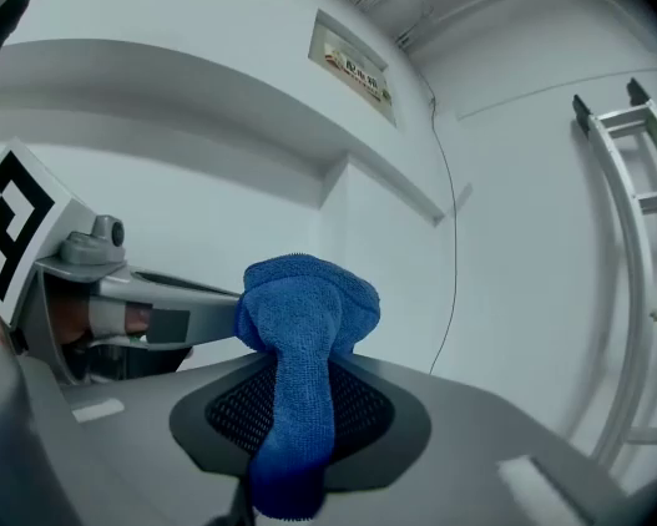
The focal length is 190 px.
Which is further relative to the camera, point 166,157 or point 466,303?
point 466,303

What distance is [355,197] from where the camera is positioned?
19.41 inches

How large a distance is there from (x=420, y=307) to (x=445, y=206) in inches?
19.59

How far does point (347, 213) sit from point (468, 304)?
778 mm

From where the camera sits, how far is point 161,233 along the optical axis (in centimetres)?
29.3

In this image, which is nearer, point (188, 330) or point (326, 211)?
point (188, 330)

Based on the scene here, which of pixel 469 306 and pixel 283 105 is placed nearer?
pixel 283 105

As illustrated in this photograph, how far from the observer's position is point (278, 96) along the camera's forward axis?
32.0cm

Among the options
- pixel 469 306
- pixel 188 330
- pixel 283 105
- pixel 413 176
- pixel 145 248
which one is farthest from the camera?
pixel 469 306

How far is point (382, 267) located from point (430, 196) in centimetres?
41.7

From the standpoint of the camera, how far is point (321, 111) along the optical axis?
36.4cm

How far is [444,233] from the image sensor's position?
0.887 m

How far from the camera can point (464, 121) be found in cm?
81.5

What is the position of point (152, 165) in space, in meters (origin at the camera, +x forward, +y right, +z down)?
(0.273, -0.367, -0.209)

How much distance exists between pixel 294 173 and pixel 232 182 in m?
0.181

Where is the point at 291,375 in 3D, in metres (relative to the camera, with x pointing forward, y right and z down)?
(0.085, -0.018, 0.056)

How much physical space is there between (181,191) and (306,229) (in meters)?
0.323

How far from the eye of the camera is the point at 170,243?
0.304m

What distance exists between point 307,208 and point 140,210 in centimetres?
40.7

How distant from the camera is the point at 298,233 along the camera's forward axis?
50.1cm

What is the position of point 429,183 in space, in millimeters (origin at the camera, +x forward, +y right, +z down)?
(718, 429, -329)

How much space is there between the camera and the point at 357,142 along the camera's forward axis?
1.493 ft

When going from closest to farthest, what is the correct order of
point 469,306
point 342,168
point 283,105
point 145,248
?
point 145,248 → point 283,105 → point 342,168 → point 469,306
